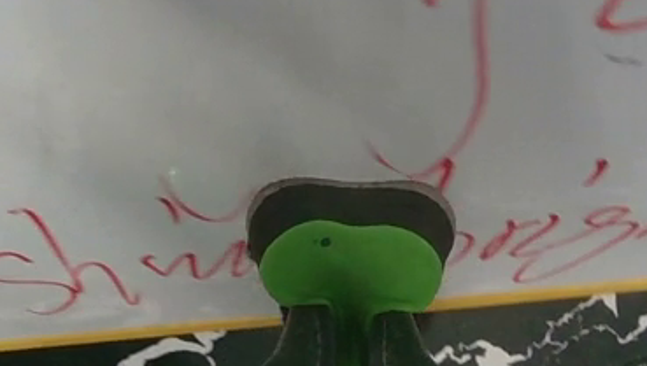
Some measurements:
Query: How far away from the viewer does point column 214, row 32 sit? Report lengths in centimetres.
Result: Point column 214, row 32 sits about 11.8 centimetres away.
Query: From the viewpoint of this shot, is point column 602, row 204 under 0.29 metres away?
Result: Yes
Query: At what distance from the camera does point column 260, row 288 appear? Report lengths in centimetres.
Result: The camera is 16.7 centimetres from point column 260, row 288.
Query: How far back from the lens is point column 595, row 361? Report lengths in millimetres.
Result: 195 millimetres.
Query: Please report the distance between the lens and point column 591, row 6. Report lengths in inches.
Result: I'd say 4.3 inches.
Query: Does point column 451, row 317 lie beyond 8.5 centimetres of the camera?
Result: Yes
